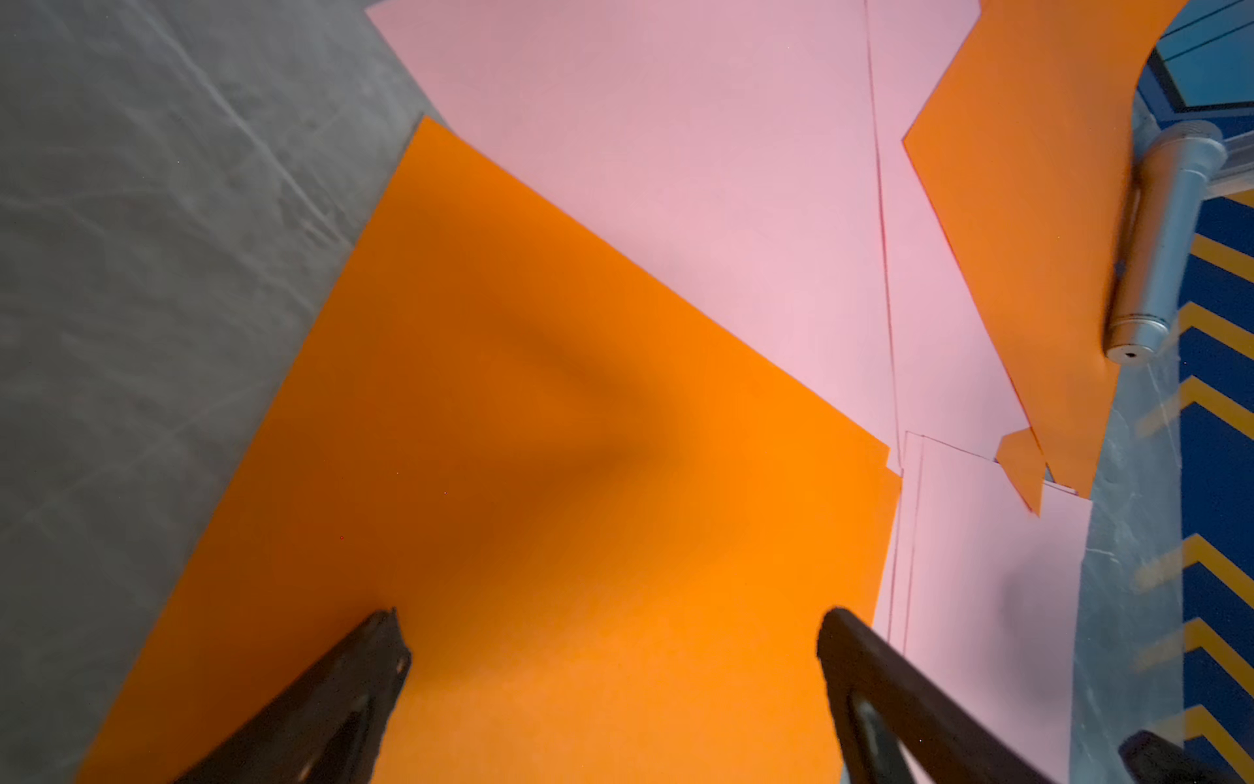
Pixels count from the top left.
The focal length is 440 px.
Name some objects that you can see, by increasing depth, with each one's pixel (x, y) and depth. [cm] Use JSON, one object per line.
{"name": "orange paper sheet", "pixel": [610, 539], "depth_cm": 12.5}
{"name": "pink paper sheet", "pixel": [726, 149], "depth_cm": 15.2}
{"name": "pink paper sheet", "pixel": [953, 387], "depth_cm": 22.4}
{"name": "pink paper sheet", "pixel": [988, 605], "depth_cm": 23.4}
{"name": "orange paper scrap", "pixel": [1019, 455], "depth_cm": 25.9}
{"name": "orange paper sheet", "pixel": [1021, 153], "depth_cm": 27.4}

